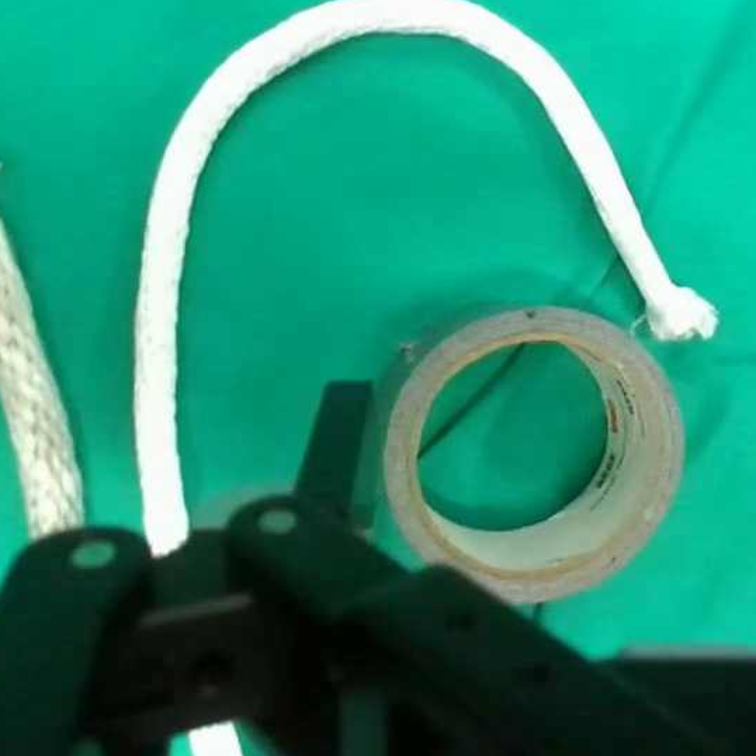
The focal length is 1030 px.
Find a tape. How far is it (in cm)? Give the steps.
Pixel: (545, 559)
Endpoints: (495, 315), (571, 593)
Apparent size = √((571 − 495)² + (593 − 315)²) = 288 px
Actual size ≈ 9.4 cm
Distance = focal length × actual size ÷ apparent size = 1030 × 9.4 ÷ 288 = 33.6 cm
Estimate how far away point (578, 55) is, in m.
0.370
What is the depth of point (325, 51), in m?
0.354
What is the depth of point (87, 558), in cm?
10.4
